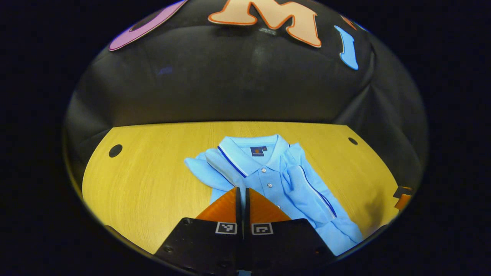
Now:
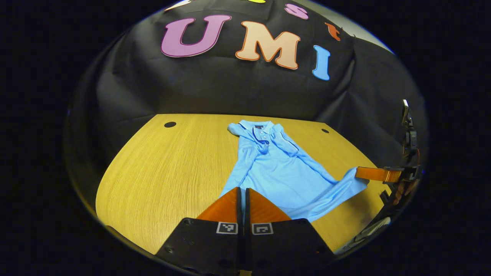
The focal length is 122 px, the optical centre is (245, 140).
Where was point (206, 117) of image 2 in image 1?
[167, 132]
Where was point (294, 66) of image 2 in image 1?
[317, 43]
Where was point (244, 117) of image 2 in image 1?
[233, 128]
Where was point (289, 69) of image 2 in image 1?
[310, 46]
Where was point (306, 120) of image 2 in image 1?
[328, 126]
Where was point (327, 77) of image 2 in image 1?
[355, 65]
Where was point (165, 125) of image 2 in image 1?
[112, 153]
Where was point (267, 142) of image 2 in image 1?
hidden
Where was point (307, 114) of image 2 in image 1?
[329, 117]
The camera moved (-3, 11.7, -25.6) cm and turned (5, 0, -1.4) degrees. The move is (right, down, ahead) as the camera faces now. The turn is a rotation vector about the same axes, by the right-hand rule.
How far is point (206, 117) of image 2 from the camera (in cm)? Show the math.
Same point in image 1: (167, 132)
Lens distortion: too large to triangulate
Estimated depth: about 53.9 cm
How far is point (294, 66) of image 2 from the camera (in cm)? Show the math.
Same point in image 1: (317, 43)
Lens distortion: too large to triangulate
Estimated depth: about 48.2 cm
